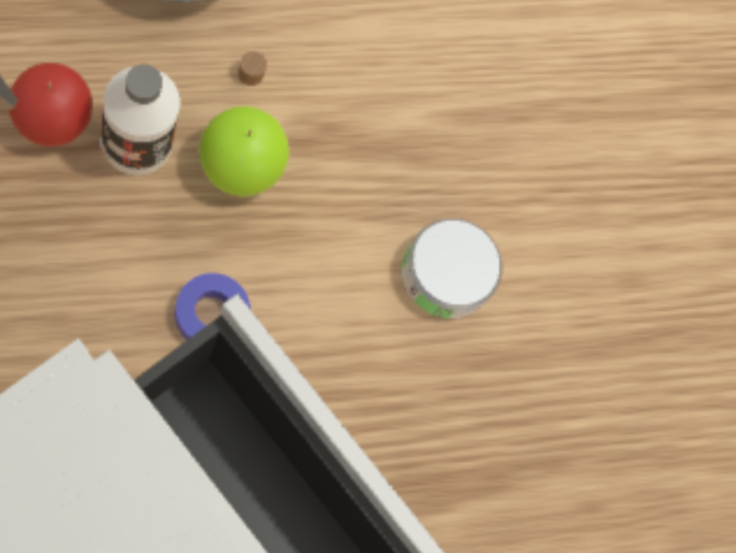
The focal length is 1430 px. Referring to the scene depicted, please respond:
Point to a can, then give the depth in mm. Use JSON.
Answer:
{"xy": [451, 268], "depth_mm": 1251}

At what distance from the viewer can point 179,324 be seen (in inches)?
47.41

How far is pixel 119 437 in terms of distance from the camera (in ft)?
2.454

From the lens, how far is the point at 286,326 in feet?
4.075

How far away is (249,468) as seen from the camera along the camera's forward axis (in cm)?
97.1

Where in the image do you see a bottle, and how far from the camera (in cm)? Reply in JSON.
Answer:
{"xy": [140, 119], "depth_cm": 116.1}

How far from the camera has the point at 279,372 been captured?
0.897 m

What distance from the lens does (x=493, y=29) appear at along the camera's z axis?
4.494 feet
